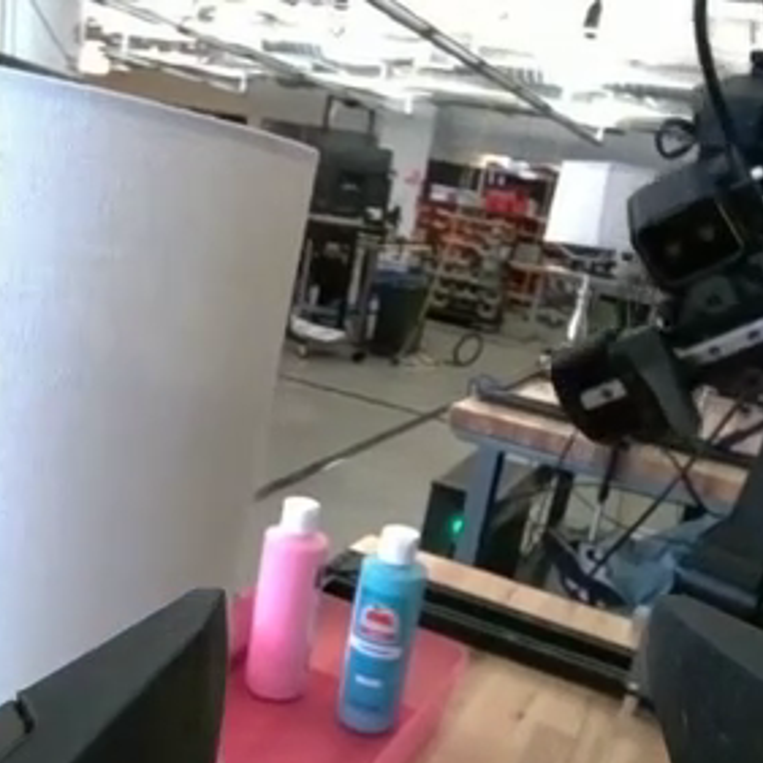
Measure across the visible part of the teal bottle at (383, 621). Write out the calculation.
Real span ≈ 16.6 cm
Edge pixels: (364, 731), (401, 525)
Apparent span = √((401 − 364)² + (731 − 525)²) = 209 px
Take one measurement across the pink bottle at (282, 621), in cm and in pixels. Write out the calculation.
Real span ≈ 16.7 cm
Edge pixels: (271, 698), (300, 499)
Apparent span = √((300 − 271)² + (698 − 499)²) = 201 px
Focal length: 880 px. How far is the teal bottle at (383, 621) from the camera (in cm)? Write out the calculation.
Distance from the camera = focal length × real span ÷ apparent span = 880 × 16.6 ÷ 209 = 69.9 cm
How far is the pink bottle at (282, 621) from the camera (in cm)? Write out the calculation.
Distance from the camera = focal length × real span ÷ apparent span = 880 × 16.7 ÷ 201 = 73.1 cm
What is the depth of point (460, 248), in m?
5.667
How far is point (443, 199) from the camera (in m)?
5.583
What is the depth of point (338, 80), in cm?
550.0
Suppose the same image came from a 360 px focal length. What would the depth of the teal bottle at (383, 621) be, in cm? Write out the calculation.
Distance from the camera = focal length × real span ÷ apparent span = 360 × 16.6 ÷ 209 = 28.6 cm
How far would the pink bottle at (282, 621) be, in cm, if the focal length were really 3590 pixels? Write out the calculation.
Distance from the camera = focal length × real span ÷ apparent span = 3590 × 16.7 ÷ 201 = 298.3 cm
